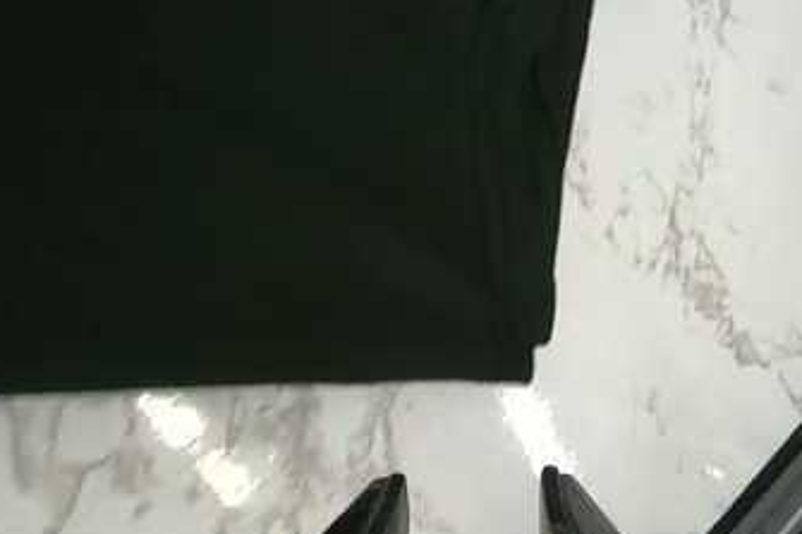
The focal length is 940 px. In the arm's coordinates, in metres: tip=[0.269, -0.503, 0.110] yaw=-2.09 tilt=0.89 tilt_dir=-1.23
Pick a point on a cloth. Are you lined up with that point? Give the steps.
Cloth: at (94, 96)
Where the gripper would land, going straight down: (226, 389)
Offset right in the image: about -0.026 m
Offset up in the image: about 0.065 m
Image right, in the arm's axes = (cos(yaw), sin(yaw)) = (cos(-2.09), sin(-2.09)) = (-0.496, -0.868)
Image up, in the arm's axes = (-sin(yaw), cos(yaw)) = (0.868, -0.496)
Move = offset right * image right + offset up * image up = -0.026 * (-0.496, -0.868) + 0.065 * (0.868, -0.496) = (0.069, -0.010) m
Goal = tip + move = (0.269, -0.503) + (0.069, -0.010) = (0.338, -0.513) m
Distance to move = sqrt(0.069^2 + (-0.010)^2) = 0.070 m
Lined up (within 0.02 m)? 0.070 >= 0.02, so no
